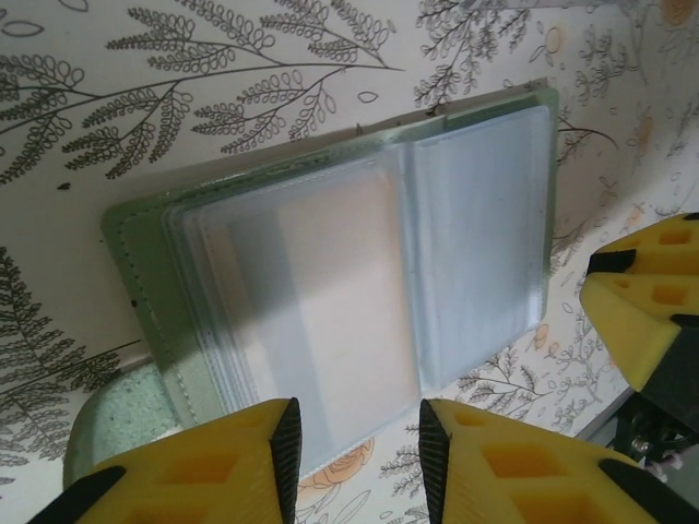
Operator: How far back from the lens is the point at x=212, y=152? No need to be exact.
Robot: 10cm
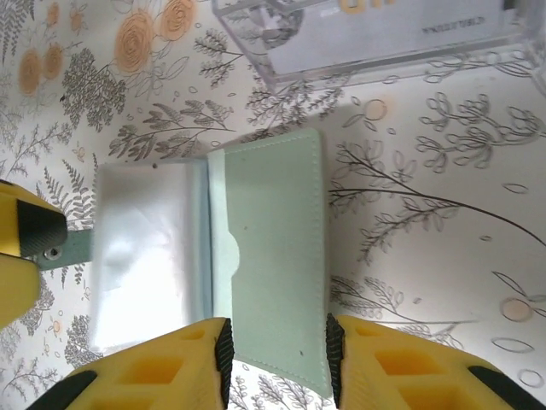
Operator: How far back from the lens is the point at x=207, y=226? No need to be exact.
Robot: 18cm
